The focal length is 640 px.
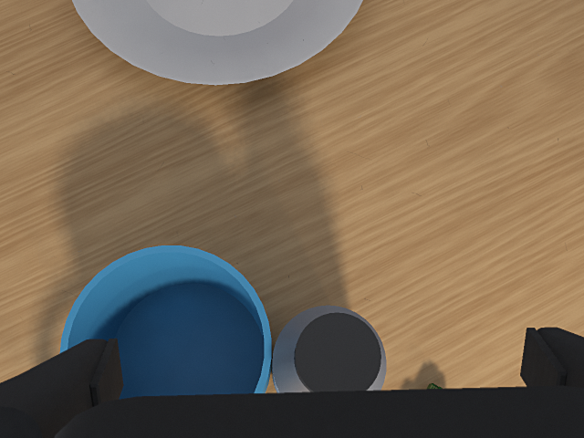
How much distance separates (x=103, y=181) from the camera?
1.183 feet

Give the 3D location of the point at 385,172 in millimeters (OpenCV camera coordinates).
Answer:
(53, -27, 367)

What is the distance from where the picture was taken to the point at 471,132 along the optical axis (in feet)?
1.233

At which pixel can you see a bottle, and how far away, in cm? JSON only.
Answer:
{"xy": [328, 353], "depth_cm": 22.4}

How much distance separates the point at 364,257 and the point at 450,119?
98mm

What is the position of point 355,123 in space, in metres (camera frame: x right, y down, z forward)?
(0.037, -0.056, 0.375)

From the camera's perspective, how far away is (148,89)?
377 millimetres

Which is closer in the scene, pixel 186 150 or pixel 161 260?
pixel 161 260

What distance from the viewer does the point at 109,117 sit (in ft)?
1.219

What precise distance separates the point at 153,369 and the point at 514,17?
29.8 centimetres

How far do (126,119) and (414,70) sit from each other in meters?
0.174

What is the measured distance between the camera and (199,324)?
1.101 ft

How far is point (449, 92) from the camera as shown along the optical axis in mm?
383

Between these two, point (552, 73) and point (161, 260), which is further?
point (552, 73)

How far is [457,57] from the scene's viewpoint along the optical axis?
1.277 ft

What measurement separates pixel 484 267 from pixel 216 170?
0.158m

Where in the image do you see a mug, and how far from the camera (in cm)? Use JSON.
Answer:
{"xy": [176, 323], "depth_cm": 33.5}

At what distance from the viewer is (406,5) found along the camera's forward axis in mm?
399
